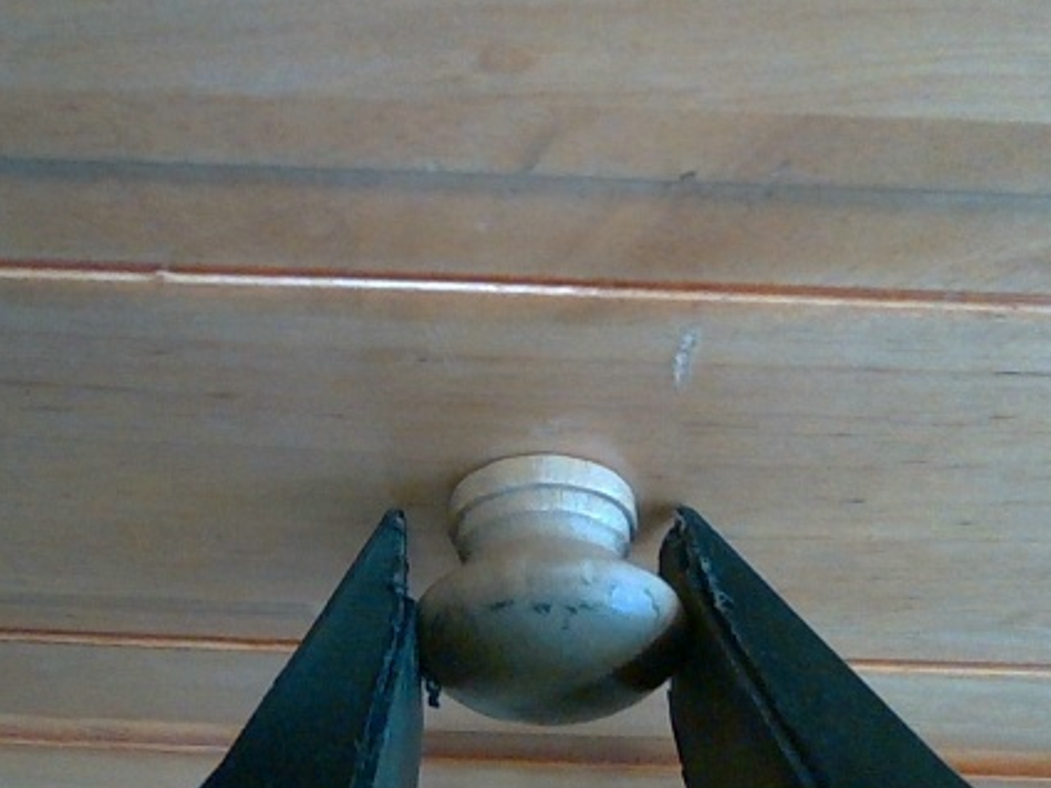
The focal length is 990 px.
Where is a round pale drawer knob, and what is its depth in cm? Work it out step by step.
Location: (546, 630)
Endpoints: (550, 457), (550, 722)
Size in the image = 722 - 457 = 265 px
True size ≈ 2.4 cm
Depth = focal length * true size / size in the image = 990 * 2.4 / 265 = 9.0 cm
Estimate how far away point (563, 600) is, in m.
0.082
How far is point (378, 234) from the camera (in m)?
0.074
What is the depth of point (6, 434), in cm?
9.4
